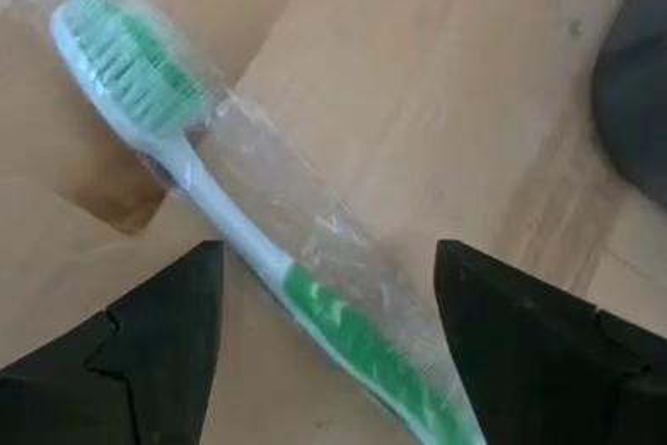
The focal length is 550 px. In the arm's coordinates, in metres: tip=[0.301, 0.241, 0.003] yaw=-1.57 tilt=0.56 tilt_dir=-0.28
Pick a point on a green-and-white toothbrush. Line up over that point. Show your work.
Green-and-white toothbrush: at (239, 224)
Spot straight below the gripper: (321, 261)
Gap right in the image ≈ -0.017 m
Gap up in the image ≈ 0.007 m
Image right, in the arm's axes = (cos(yaw), sin(yaw)) = (cos(-1.57), sin(-1.57)) = (0.001, -1.000)
Image up, in the arm's axes = (-sin(yaw), cos(yaw)) = (1.000, 0.001)
Move = gap right * image right + gap up * image up = -0.017 * (0.001, -1.000) + 0.007 * (1.000, 0.001) = (0.007, 0.017) m
New position = tip + move = (0.301, 0.241) + (0.007, 0.017) = (0.308, 0.258) m
Distance to move = sqrt(0.007^2 + 0.017^2) = 0.018 m
Already lined up (within 0.02 m)? 0.018 < 0.02, so yes
